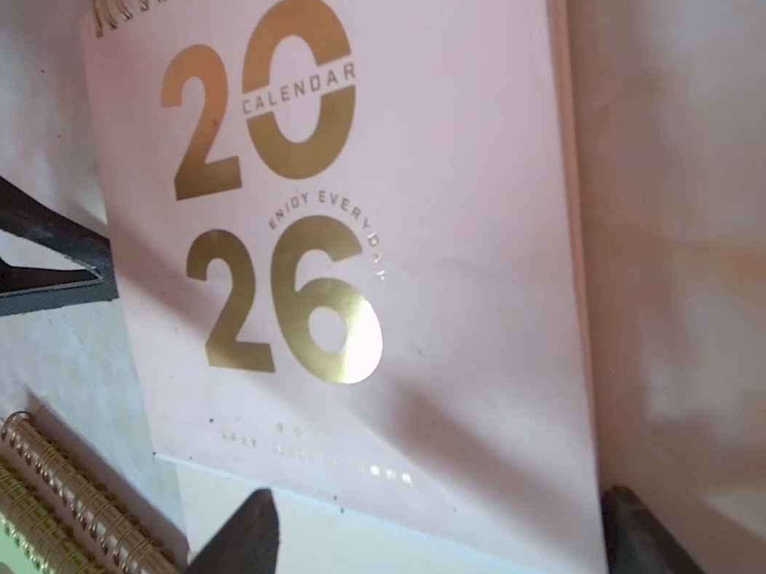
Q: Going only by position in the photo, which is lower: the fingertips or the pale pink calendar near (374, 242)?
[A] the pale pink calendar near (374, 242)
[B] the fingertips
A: B
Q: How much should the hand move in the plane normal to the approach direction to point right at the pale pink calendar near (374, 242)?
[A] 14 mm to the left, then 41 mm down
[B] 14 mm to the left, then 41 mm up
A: B
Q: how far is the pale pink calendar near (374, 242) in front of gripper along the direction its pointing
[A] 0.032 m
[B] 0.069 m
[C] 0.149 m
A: A
